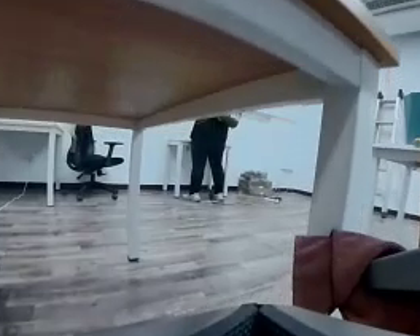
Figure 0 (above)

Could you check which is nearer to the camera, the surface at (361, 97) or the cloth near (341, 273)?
The cloth near (341, 273).
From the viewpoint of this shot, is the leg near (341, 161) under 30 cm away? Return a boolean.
True
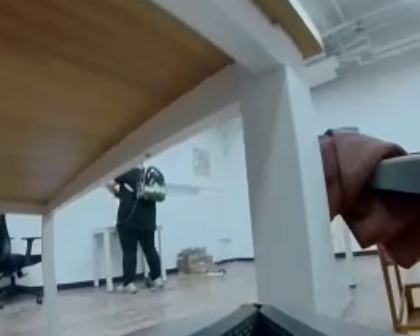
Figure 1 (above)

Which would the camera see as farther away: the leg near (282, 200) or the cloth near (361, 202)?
The cloth.
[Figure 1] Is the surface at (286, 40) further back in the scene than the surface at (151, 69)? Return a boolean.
False
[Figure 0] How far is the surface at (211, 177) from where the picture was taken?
375.6 cm.
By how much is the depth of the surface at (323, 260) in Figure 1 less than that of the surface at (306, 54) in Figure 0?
3.1 cm.
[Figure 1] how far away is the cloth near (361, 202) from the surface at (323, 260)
8.0 cm.
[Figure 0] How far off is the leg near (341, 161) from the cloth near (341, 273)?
12.3 cm.
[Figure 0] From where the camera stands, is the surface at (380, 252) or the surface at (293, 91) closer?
The surface at (380, 252).
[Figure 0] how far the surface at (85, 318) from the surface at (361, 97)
97.0 cm.
